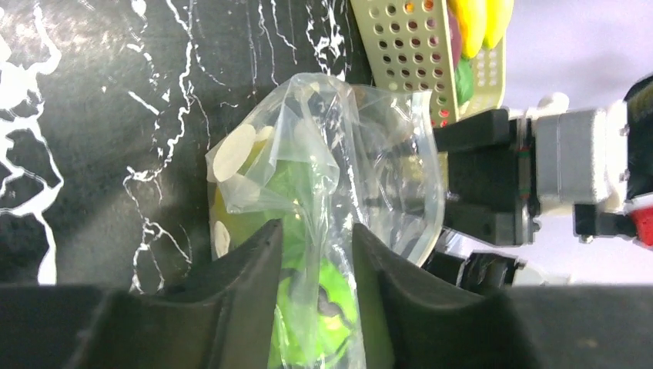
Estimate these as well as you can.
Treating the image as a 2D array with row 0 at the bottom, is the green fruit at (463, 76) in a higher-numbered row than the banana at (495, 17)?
No.
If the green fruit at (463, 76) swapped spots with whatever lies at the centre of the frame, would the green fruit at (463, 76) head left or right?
Left.
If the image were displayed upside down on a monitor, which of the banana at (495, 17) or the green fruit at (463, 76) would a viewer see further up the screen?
The green fruit.
